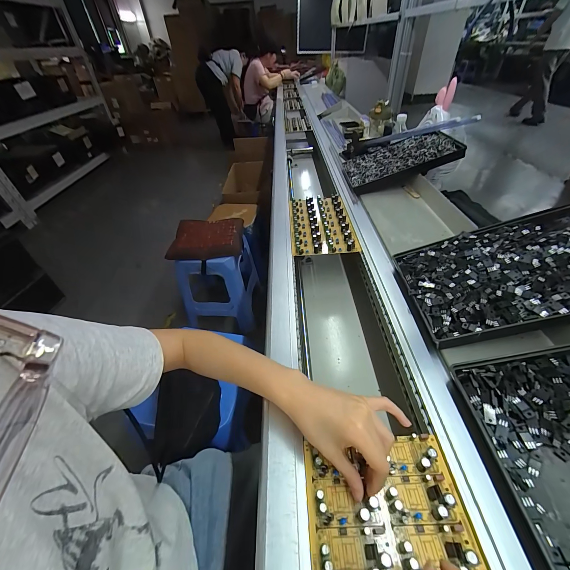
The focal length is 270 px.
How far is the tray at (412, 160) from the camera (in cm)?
75.8
